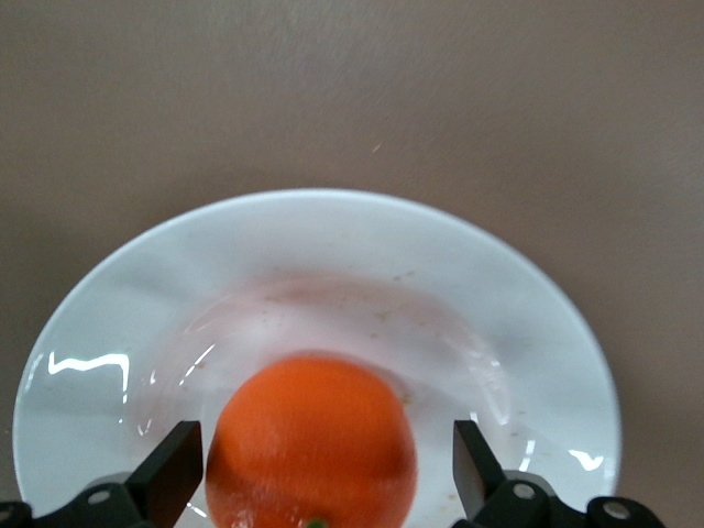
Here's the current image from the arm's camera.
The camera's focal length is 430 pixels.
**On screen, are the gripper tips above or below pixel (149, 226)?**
In the photo, the gripper tips are below pixel (149, 226).

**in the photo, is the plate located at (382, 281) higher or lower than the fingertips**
In the photo, the plate located at (382, 281) appears higher than the fingertips.

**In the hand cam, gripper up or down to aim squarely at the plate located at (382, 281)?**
Go up.

